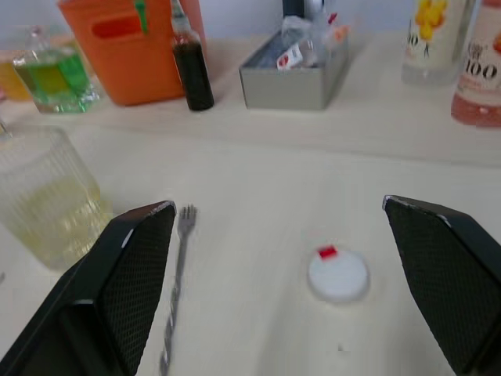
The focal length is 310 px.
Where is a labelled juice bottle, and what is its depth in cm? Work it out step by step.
Position in the image: (477, 97)
Endpoints: (475, 21), (475, 125)
Size in the image = 125 - 21 = 104 px
Real size ≈ 9.5 cm
Depth = focal length * real size / size in the image = 310 * 9.5 / 104 = 28.3 cm
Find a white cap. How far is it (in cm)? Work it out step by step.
Position in the image: (338, 272)
Endpoints: (308, 274), (369, 274)
Size in the image = 369 - 308 = 61 px
Real size ≈ 3.8 cm
Depth = focal length * real size / size in the image = 310 * 3.8 / 61 = 19.3 cm
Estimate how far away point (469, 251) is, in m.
0.064
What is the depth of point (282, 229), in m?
0.246
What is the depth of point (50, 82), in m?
0.473
